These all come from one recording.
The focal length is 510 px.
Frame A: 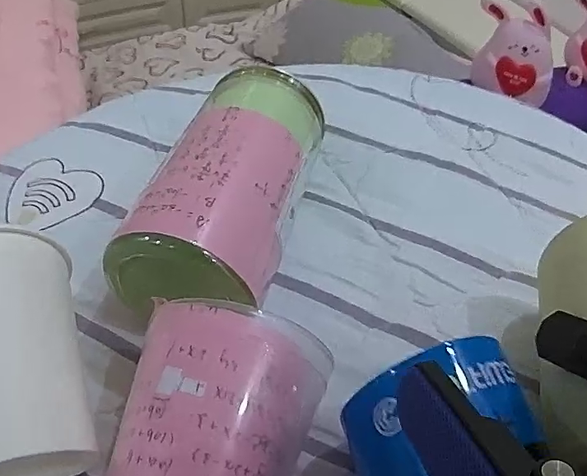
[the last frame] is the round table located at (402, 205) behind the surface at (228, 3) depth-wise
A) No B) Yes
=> A
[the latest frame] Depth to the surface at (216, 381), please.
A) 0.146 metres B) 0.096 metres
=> A
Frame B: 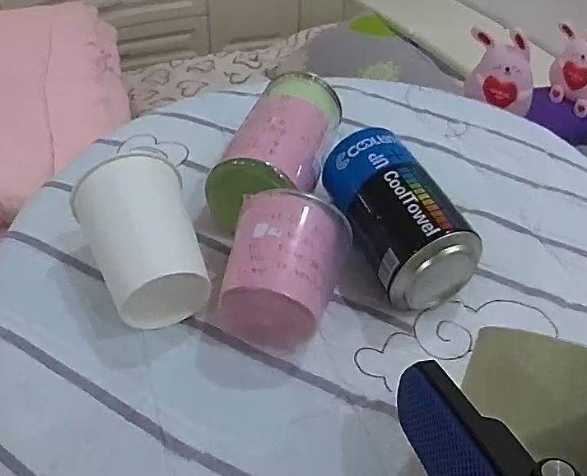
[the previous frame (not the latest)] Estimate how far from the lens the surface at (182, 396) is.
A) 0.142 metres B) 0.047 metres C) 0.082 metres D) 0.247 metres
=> A
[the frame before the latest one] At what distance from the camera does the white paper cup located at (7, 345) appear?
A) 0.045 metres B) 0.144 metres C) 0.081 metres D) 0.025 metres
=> B
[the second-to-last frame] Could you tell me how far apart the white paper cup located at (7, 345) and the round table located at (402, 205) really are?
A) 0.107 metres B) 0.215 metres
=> B
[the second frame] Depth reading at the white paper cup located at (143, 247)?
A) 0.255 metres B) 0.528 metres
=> A
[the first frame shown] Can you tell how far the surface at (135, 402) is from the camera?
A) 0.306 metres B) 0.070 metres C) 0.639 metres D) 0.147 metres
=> D
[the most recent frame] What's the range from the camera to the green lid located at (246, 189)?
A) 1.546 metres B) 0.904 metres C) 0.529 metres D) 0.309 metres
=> D
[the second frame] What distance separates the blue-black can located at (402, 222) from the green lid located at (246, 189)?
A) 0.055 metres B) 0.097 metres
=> B
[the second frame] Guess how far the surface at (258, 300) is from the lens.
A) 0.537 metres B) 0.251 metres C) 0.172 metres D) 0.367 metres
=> B
